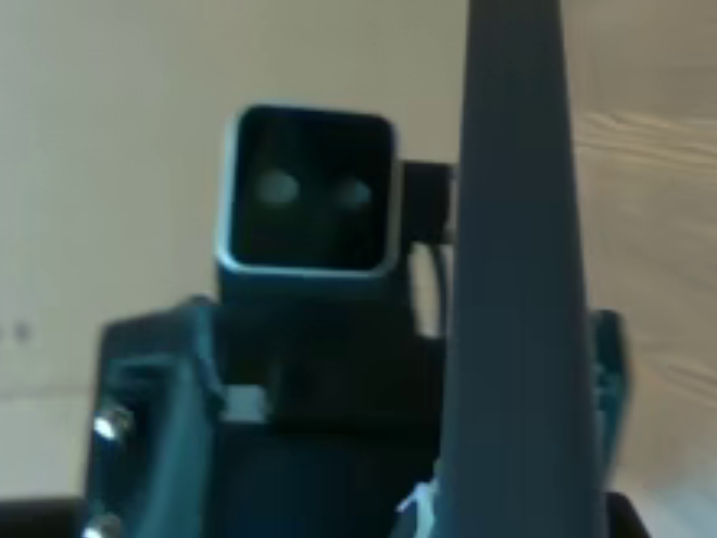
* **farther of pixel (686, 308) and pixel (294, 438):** pixel (686, 308)
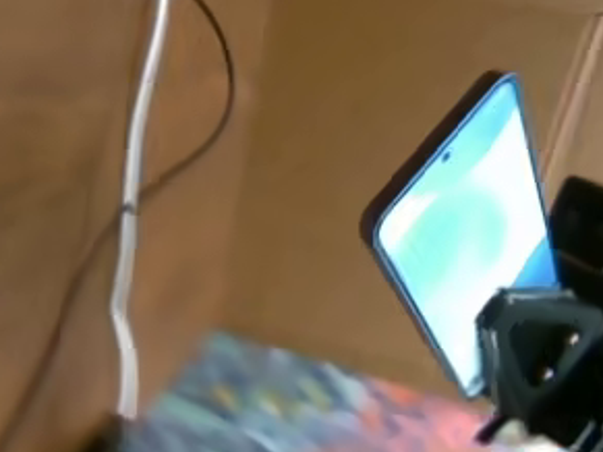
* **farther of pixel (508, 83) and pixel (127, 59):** pixel (127, 59)
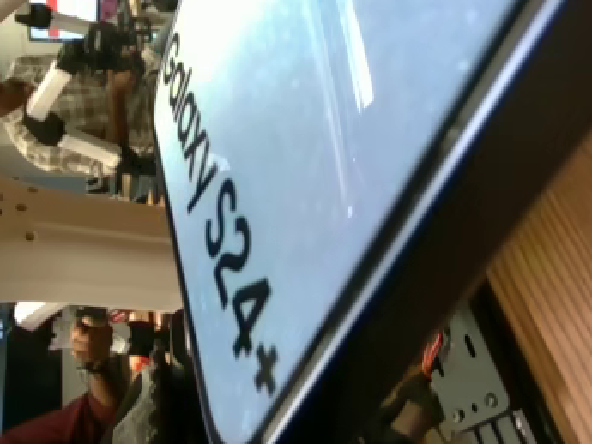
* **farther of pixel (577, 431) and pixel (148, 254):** pixel (577, 431)
